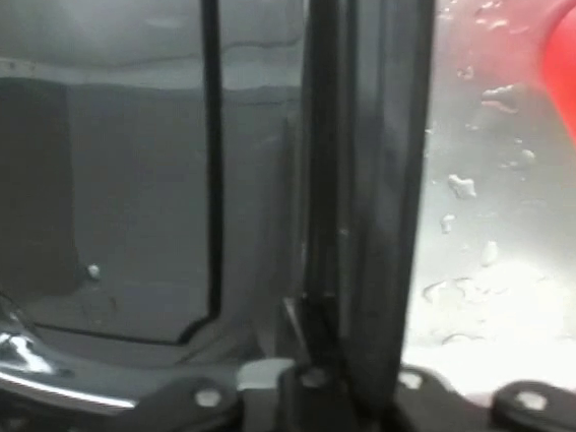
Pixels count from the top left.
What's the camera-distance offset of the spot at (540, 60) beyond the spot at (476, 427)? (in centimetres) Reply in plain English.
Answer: In this image, the spot at (540, 60) is behind the spot at (476, 427) by roughly 24.5 centimetres.
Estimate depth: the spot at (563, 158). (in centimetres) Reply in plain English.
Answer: Seen from the camera, the spot at (563, 158) lies at a depth of 38.3 centimetres.
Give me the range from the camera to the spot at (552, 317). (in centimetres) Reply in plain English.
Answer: Along the camera's viewing axis, the spot at (552, 317) is 43.5 centimetres out.
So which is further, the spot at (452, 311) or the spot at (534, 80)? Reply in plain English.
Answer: Comparing how far the spot at (452, 311) and the spot at (534, 80) are from the camera, the farther is the spot at (452, 311).
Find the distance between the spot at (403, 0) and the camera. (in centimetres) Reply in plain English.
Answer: Measured from the camera, the spot at (403, 0) is 10.2 centimetres away.
